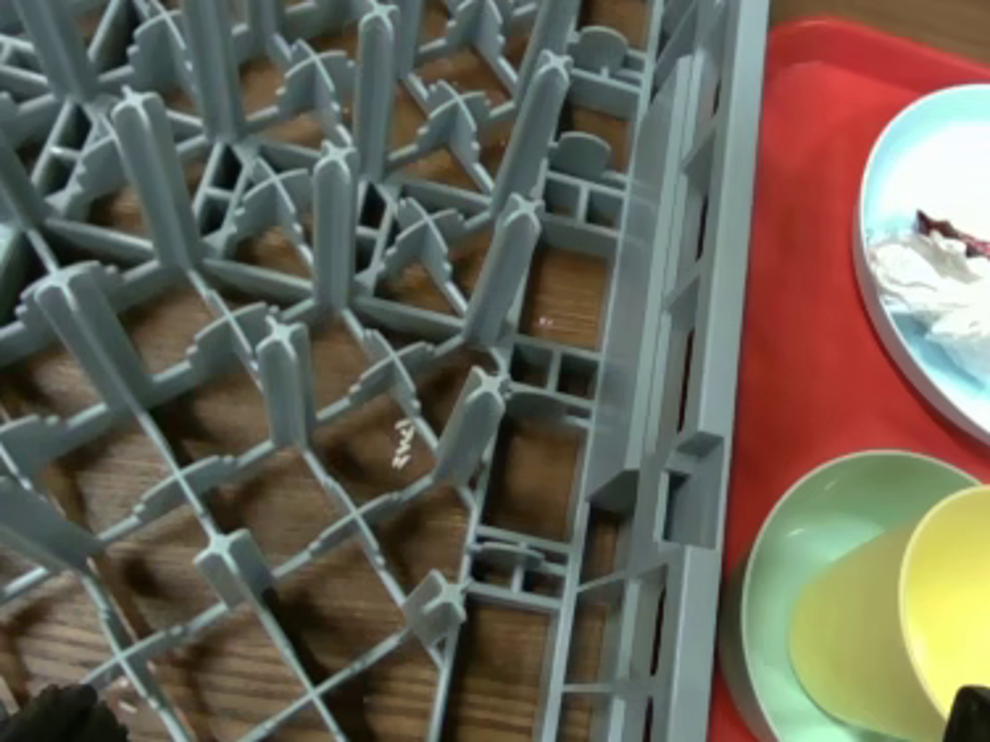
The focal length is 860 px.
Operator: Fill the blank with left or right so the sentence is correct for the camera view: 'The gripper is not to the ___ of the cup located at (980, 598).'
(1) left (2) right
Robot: 2
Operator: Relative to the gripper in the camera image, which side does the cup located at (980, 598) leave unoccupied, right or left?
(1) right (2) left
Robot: 2
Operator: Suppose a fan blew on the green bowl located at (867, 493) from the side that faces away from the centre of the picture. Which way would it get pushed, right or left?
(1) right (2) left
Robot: 2
